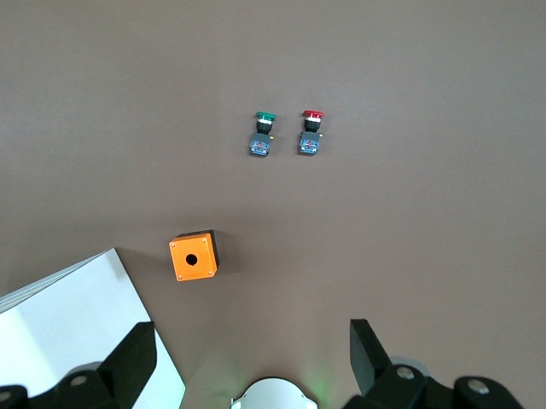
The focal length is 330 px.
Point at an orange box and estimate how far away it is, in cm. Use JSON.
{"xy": [194, 253], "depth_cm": 61.2}
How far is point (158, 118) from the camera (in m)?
0.64
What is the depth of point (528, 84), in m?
0.61
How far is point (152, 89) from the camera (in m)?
0.63
